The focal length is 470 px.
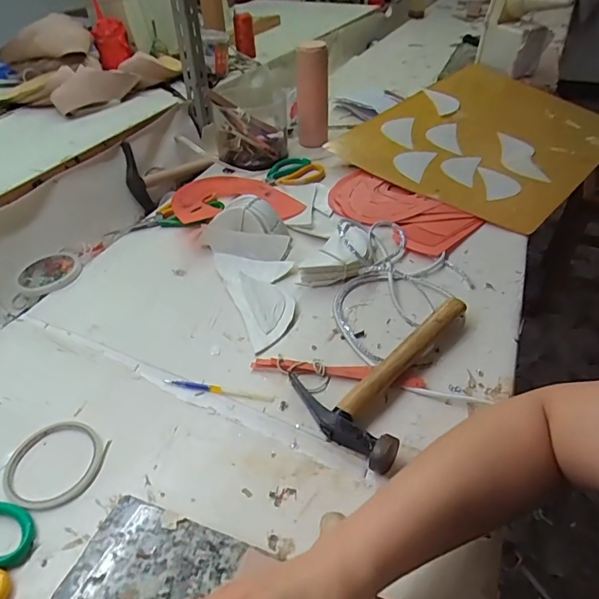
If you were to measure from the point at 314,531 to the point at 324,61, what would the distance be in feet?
2.659

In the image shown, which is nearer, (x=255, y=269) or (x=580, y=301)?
(x=255, y=269)

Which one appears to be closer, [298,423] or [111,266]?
[298,423]

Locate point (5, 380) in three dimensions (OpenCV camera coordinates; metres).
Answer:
(-0.331, 0.091, 0.532)

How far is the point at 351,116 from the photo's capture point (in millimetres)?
1150

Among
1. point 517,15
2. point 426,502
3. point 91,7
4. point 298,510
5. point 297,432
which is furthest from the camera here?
point 517,15

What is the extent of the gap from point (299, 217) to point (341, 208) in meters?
0.079

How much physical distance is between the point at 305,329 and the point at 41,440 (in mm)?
305

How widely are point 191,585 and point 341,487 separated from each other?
14.7cm

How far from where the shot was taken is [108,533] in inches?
14.96

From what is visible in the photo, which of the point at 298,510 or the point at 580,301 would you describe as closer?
the point at 298,510

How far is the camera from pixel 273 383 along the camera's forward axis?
1.702 feet

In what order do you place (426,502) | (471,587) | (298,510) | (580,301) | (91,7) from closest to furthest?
(426,502) < (471,587) < (298,510) < (91,7) < (580,301)

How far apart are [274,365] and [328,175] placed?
50.9 centimetres

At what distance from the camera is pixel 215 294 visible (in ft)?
2.079

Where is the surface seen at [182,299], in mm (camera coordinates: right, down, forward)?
(-157, 0, 633)

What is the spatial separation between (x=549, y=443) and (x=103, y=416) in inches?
16.20

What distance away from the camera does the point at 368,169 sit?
887 millimetres

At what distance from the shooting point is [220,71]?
3.571 feet

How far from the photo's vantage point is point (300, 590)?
262mm

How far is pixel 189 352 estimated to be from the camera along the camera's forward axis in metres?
0.564

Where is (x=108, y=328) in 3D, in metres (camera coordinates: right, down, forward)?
(-0.243, 0.037, 0.603)

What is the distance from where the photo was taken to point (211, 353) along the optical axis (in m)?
0.563
